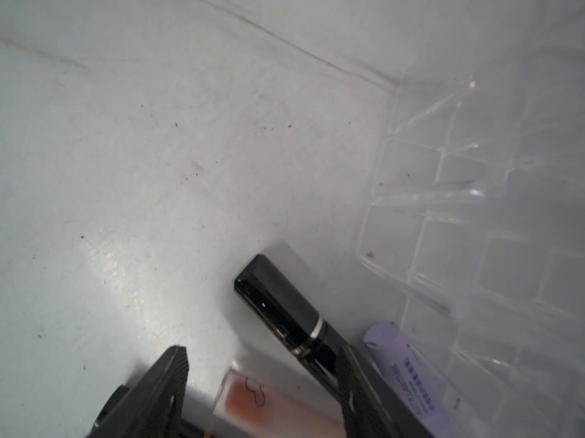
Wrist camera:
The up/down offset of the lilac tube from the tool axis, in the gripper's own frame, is 2 centimeters down.
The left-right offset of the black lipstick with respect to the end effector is 2 centimeters to the right.
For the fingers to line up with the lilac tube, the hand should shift 6 centimeters to the right.
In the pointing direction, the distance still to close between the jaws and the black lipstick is 1 centimeter.
